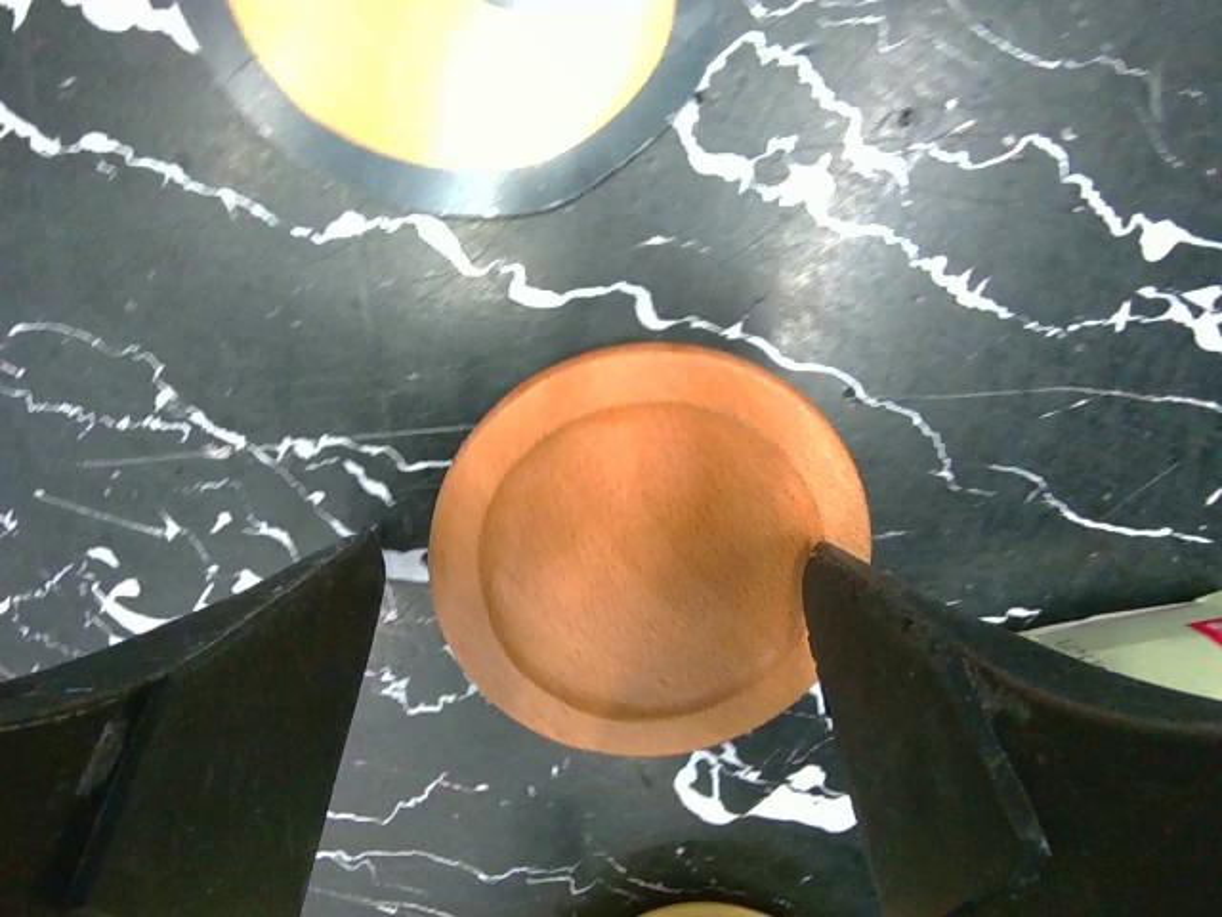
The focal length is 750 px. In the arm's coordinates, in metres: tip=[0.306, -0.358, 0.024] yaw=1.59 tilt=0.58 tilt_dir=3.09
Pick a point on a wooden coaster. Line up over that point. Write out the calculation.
Wooden coaster: pixel (650, 545)
Going straight down, the gripper lands at: (588, 558)
Error right in the picture ≈ 0.012 m
Error up in the picture ≈ 0.003 m
Picture right, in the arm's axes = (cos(yaw), sin(yaw)) = (cos(1.59), sin(1.59)) = (-0.019, 1.000)
Picture up, in the arm's axes = (-sin(yaw), cos(yaw)) = (-1.000, -0.019)
Move = error right × picture right + error up × picture up = 0.012 × (-0.019, 1.000) + 0.003 × (-1.000, -0.019) = (-0.003, 0.012) m
Target = tip + move = (0.306, -0.358) + (-0.003, 0.012) = (0.303, -0.346) m
Distance to move = √((-0.003)² + 0.012²) = 0.012 m
Lined up before moving (within 0.02 m)? 0.012 < 0.02, so yes
